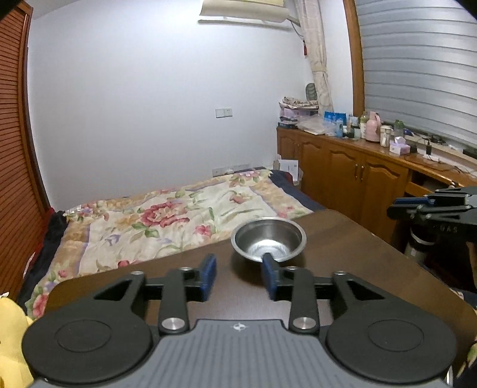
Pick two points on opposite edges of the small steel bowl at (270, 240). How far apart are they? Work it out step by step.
Physical size: about 12.5 cm
Edges: (230, 239), (306, 239)
Size in the image = 306 - 230 = 76 px
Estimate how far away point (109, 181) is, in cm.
174.0
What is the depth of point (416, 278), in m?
0.283
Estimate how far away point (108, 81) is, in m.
1.395
